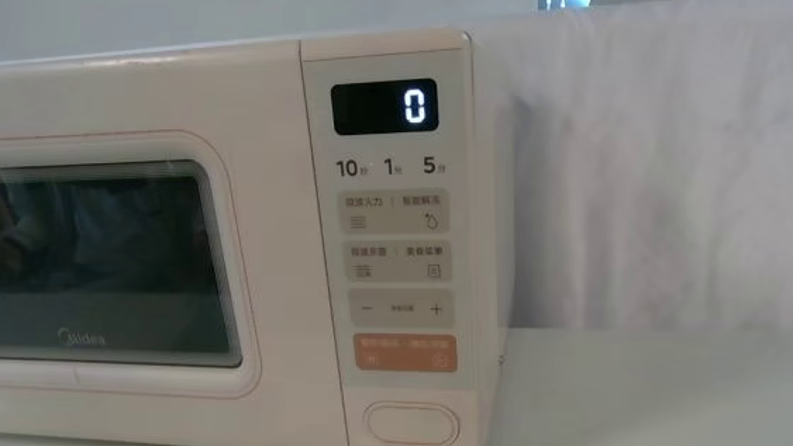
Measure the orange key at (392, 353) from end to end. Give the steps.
Physical span ≈ 5.7 cm
Endpoints: (355, 353), (455, 353)
Span in pixels = 455 - 355 = 100 px
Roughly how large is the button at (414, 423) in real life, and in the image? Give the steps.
Physical span ≈ 5.7 cm
Endpoints: (364, 423), (458, 423)
Span in pixels = 458 - 364 = 94 px
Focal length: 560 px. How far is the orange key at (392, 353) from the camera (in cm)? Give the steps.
Depth = focal length · physical span / span in pixels = 560 · 5.7 / 100 = 31.9 cm
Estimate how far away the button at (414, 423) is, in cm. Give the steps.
Depth = focal length · physical span / span in pixels = 560 · 5.7 / 94 = 34.0 cm
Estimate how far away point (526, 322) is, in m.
0.629
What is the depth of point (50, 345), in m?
0.364
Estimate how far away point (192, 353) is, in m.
0.346
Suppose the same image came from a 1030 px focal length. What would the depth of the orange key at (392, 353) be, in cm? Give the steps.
Depth = focal length · physical span / span in pixels = 1030 · 5.7 / 100 = 58.7 cm
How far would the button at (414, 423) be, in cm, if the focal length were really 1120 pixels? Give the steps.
Depth = focal length · physical span / span in pixels = 1120 · 5.7 / 94 = 67.9 cm
